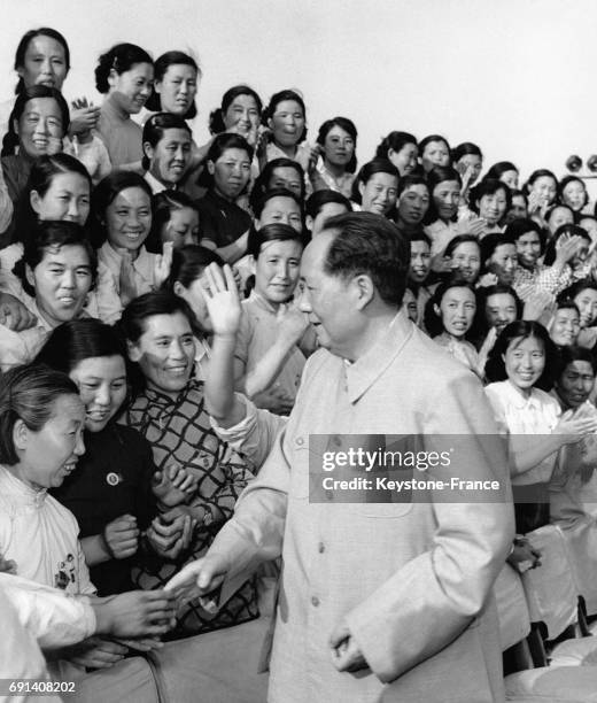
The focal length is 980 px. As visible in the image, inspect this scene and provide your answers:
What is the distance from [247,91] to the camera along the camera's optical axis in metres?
4.88

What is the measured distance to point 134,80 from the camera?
427 cm

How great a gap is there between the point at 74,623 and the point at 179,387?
3.13ft

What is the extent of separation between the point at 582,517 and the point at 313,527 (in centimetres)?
243

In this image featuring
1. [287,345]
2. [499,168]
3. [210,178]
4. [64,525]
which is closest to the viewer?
[64,525]

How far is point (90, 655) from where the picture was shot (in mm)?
2023

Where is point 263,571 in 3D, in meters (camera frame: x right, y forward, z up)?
(-0.09, 2.63, -0.59)

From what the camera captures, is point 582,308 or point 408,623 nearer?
point 408,623

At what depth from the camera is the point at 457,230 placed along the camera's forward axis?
571cm

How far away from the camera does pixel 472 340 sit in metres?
4.91

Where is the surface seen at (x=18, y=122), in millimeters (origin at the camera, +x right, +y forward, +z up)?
(-1020, 3562, 836)

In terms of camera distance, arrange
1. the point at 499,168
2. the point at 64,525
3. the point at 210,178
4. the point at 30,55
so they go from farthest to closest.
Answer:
the point at 499,168 → the point at 210,178 → the point at 30,55 → the point at 64,525

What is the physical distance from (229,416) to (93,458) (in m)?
0.38

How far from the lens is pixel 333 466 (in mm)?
1755

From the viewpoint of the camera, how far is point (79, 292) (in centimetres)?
287

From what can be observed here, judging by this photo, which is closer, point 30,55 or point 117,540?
point 117,540

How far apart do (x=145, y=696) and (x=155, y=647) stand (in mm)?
115

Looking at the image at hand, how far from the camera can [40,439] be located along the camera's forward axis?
2074 mm

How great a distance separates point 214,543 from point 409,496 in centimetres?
39

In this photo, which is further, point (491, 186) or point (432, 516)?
point (491, 186)

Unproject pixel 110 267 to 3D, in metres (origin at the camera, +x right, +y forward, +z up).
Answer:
(-0.68, 3.53, 0.30)

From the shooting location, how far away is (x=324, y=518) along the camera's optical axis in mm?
1736

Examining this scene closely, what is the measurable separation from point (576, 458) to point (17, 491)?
103 inches
